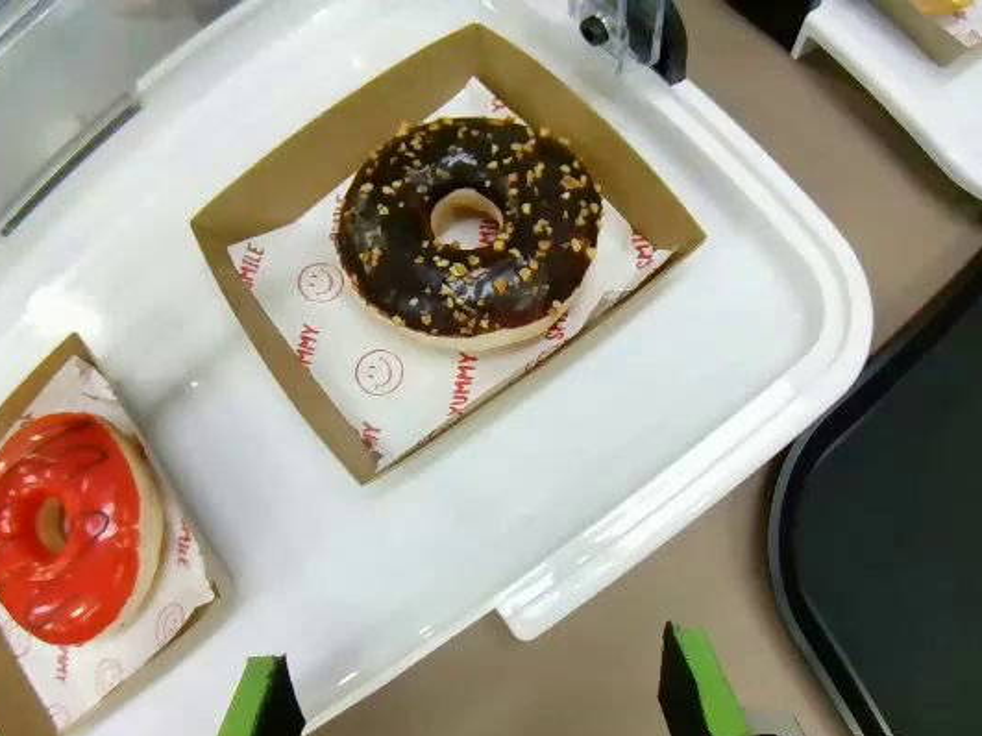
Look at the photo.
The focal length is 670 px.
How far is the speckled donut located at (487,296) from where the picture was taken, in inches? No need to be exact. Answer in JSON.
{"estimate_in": 8}
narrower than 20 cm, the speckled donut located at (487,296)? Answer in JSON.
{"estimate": true}
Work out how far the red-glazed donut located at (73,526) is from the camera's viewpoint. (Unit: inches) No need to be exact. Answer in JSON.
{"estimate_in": 9}
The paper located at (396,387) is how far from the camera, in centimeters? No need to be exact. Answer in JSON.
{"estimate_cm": 25}
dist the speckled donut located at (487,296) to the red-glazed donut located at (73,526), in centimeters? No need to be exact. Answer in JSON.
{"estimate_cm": 18}
